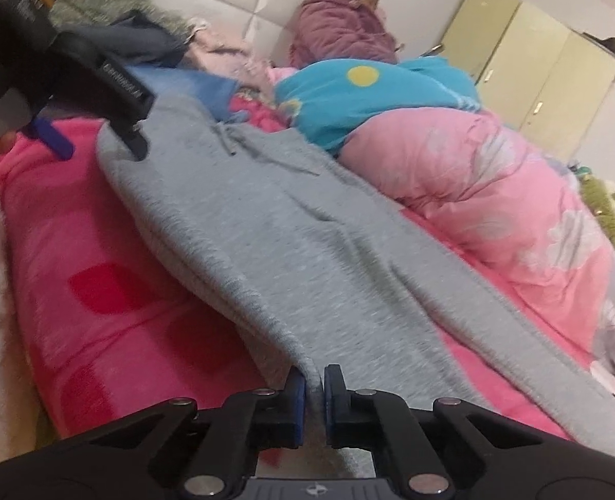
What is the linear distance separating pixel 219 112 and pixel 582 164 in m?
2.38

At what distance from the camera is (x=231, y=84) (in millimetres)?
674

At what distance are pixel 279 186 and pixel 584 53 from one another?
7.572 ft

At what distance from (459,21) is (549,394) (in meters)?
2.43

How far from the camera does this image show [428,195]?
0.62 m

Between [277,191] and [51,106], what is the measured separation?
0.24m

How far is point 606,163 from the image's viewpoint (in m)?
1.87

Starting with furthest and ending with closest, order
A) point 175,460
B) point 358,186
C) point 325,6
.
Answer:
point 325,6 → point 358,186 → point 175,460

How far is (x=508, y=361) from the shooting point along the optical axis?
0.33 metres

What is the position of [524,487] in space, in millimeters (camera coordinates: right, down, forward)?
(36, 39, 48)

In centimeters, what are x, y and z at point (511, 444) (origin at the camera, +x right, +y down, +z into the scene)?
(4.4, 4.1, 6.6)

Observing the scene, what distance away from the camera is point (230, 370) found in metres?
0.20

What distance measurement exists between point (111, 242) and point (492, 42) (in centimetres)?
239.0

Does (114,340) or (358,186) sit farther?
(358,186)

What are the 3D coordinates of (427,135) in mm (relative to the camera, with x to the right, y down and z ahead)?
(193, -190, 590)

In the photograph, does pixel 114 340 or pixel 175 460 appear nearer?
pixel 175 460

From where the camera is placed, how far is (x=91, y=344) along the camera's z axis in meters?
0.18

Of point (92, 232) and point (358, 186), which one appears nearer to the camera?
point (92, 232)

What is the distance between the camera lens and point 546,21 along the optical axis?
5.433 feet

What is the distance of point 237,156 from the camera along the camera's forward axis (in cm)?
43.6

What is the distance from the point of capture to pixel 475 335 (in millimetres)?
338

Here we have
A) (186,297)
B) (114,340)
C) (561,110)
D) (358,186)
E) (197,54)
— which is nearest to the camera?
(114,340)

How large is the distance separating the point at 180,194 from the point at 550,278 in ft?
1.76
